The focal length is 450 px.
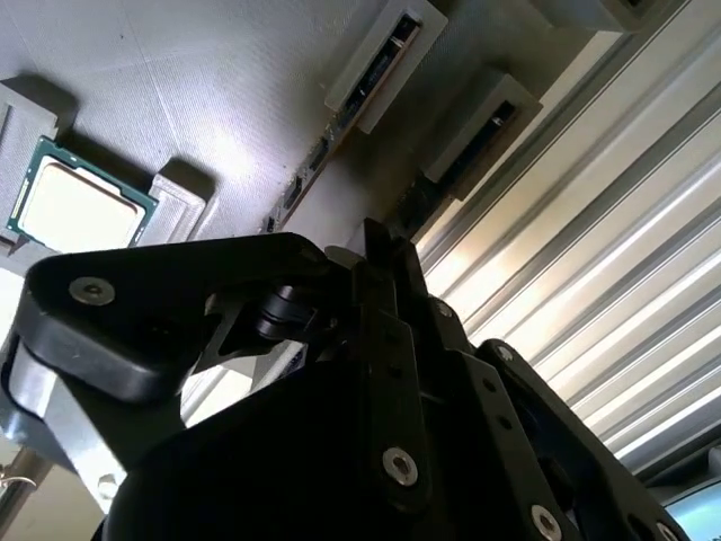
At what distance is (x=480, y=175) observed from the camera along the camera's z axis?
0.131m

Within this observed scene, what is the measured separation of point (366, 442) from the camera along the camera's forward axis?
0.063m

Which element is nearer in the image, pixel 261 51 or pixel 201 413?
pixel 261 51

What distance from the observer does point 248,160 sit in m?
0.149

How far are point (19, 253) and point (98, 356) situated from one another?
125 mm

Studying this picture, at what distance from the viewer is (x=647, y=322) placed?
20.3cm

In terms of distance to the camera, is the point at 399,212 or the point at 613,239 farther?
the point at 613,239

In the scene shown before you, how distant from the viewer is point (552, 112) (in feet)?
0.497

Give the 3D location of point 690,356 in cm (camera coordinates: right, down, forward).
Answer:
(16.2, 4.3, 21.6)

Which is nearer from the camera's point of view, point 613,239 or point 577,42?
point 577,42

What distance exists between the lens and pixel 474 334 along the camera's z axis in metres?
0.201

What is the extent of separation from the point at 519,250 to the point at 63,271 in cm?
15.6

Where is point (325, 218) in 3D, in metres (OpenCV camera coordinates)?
(-0.012, -0.019, 0.162)

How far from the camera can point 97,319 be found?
0.228 ft

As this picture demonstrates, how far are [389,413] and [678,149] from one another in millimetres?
158

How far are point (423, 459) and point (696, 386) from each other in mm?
234

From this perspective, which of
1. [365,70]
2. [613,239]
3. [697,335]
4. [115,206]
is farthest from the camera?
[697,335]

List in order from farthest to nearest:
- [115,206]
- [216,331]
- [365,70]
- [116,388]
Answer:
1. [115,206]
2. [365,70]
3. [216,331]
4. [116,388]

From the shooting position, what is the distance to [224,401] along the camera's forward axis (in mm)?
217

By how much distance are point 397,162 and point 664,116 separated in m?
0.095

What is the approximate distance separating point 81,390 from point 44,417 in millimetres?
11

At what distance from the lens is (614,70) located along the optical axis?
0.145 meters

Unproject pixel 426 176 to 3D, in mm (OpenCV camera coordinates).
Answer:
(21, -29, 138)
